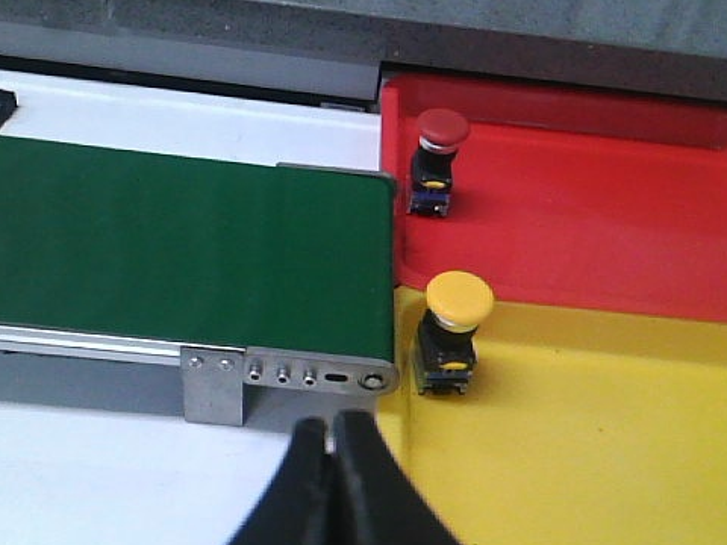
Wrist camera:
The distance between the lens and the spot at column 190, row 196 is forty-five centimetres.
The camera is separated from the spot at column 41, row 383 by forty-three centimetres.
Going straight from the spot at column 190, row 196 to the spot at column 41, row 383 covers fourteen centimetres.
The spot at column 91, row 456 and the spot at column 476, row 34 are forty-two centimetres apart.
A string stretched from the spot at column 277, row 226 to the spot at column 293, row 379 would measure ten centimetres.
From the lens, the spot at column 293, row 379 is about thirty-nine centimetres away.
